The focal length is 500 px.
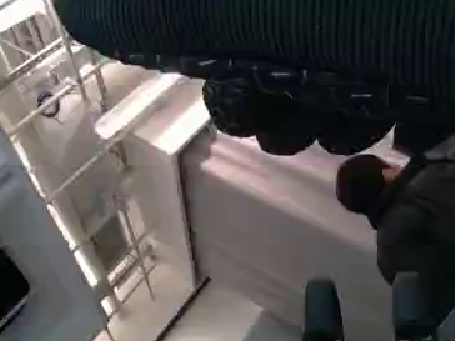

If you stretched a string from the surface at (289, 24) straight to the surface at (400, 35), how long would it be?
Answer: 15 mm.
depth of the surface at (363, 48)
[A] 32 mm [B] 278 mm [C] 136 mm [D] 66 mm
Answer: D
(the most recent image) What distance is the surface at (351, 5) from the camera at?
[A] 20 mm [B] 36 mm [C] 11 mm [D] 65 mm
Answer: D
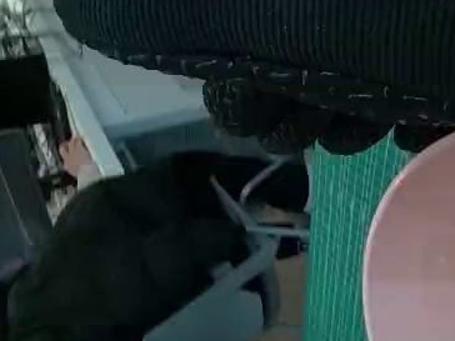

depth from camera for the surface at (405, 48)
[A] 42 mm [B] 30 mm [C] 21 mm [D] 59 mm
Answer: D
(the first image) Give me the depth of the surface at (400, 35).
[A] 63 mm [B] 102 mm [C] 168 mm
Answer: A
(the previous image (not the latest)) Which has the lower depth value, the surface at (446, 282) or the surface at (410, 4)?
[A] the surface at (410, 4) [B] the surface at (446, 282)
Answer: A
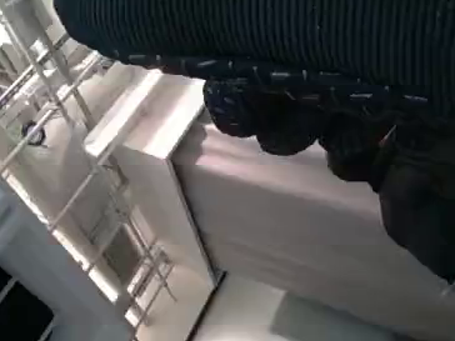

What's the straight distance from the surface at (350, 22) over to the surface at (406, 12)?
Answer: 7 mm.
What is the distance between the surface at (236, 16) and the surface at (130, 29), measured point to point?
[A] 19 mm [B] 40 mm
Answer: A
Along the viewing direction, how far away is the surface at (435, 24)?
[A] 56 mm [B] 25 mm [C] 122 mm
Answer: A
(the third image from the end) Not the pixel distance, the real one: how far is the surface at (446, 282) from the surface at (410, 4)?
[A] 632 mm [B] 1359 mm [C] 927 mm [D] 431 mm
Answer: C
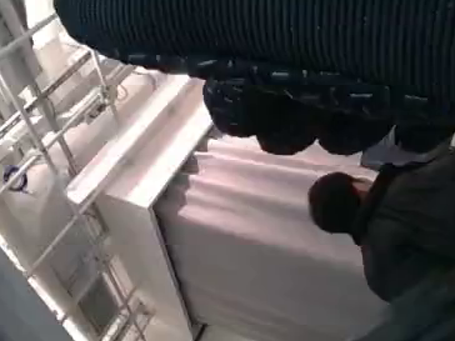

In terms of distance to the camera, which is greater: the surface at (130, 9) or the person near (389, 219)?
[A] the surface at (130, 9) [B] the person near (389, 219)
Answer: B
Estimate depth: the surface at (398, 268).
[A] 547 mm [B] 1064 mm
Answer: B
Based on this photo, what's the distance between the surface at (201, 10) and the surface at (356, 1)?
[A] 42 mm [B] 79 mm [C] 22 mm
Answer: C
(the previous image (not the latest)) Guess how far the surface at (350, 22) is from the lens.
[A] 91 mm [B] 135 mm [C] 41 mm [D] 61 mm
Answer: D
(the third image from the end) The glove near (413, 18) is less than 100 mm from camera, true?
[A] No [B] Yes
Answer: B
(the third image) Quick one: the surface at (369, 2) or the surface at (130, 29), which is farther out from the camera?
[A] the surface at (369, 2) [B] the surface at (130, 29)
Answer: B
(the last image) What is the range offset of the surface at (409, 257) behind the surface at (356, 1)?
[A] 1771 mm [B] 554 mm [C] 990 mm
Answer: C
